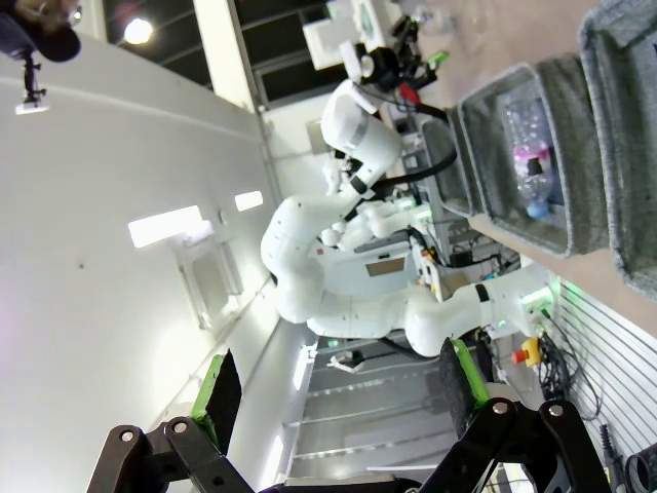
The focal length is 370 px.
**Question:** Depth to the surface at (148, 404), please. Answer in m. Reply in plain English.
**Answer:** About 1.93 meters from the camera.

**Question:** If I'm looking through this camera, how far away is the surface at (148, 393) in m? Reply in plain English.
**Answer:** Approximately 1.96 meters.

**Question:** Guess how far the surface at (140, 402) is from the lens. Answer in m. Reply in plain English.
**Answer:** The depth is 1.87 meters.

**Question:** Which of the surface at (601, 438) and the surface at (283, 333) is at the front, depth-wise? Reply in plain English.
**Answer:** The closer one is the surface at (601, 438).

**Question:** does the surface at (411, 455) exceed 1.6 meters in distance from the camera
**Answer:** yes

